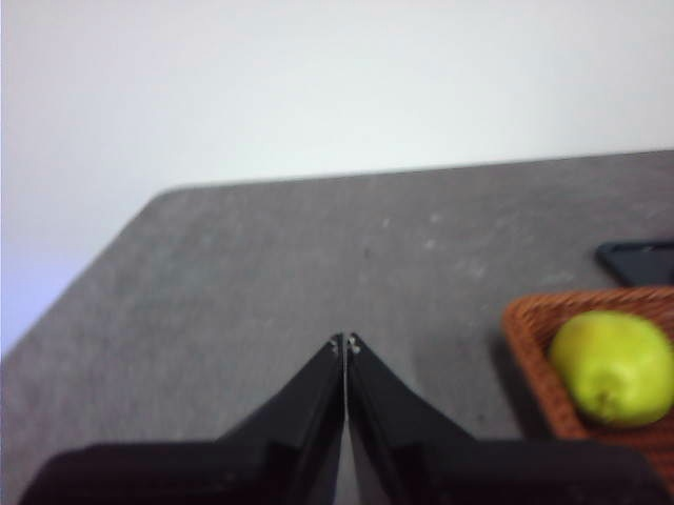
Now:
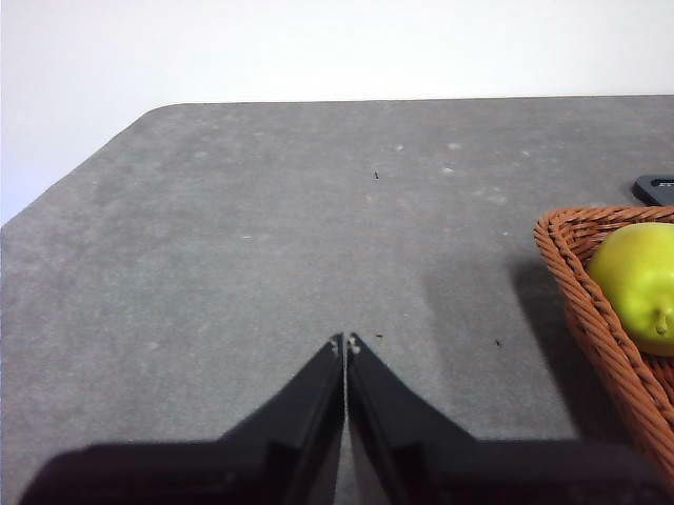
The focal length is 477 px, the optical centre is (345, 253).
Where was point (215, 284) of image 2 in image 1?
[229, 373]
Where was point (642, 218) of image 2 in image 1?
[597, 301]
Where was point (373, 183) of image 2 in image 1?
[364, 261]
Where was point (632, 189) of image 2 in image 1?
[594, 257]
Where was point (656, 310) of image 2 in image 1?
[603, 395]
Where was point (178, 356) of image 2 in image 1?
hidden
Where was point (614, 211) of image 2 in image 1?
[572, 296]
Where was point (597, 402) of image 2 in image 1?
hidden
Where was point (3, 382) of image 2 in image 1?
hidden
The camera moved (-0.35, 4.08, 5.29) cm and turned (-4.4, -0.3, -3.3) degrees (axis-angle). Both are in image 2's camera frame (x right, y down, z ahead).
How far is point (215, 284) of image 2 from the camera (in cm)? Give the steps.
In image 1: (229, 373)
Lens distortion: small
Corrected for the turn = (229, 373) rotated by (4.4, 0.3, 3.3) degrees = (228, 328)
Shift in y = 328 − 284 = 44 px
Pixels from centre = 328 − 253 = 75 px
Depth = (focal length × move down − pixels from centre × move ahead) / shift = (477 × 4.08 − 75 × 5.29) / 44 = (1946.16 − 396.75) / 44 = 1549.41 / 44 = 35.2 cm
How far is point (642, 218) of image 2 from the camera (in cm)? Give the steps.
In image 1: (597, 301)
Lens distortion: small
Corrected for the turn = (597, 301) rotated by (4.4, 0.3, 3.3) degrees = (597, 279)
Shift in y = 279 − 218 = 61 px
Pixels from centre = 279 − 253 = 26 px
Depth = (focal length × move down − pixels from centre × move ahead) / shift = (477 × 4.08 − 26 × 5.29) / 61 = (1946.16 − 137.54) / 61 = 1808.62 / 61 = 29.6 cm
